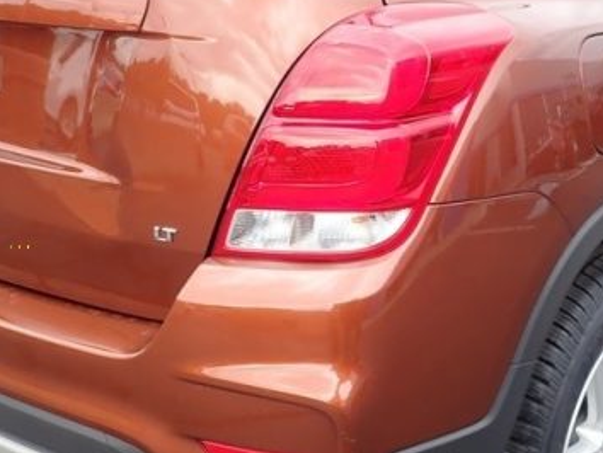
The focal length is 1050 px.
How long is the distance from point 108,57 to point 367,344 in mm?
655

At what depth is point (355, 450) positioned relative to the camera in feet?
5.48

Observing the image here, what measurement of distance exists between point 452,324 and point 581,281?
1.47 feet

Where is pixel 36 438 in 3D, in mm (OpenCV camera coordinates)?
(-469, 375, 1926)

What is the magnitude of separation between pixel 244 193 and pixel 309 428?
382mm

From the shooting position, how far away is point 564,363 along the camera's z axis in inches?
76.7

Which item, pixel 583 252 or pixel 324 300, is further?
pixel 583 252

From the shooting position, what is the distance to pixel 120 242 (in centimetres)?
181

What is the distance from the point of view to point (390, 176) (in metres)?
1.64

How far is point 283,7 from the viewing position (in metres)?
1.67

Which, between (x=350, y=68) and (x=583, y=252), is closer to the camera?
(x=350, y=68)

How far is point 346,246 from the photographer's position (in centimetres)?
165

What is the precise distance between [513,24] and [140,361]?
0.85 metres

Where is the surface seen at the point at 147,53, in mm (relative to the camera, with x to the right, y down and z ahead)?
(-256, -288, 1752)

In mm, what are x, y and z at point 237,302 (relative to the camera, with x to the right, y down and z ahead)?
(-100, 119, 1679)

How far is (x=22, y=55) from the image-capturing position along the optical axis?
6.17 ft

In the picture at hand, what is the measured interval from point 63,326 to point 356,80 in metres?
0.70

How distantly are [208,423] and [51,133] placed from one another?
0.58 metres

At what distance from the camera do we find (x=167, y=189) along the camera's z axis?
175cm

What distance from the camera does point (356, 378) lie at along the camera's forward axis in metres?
1.64
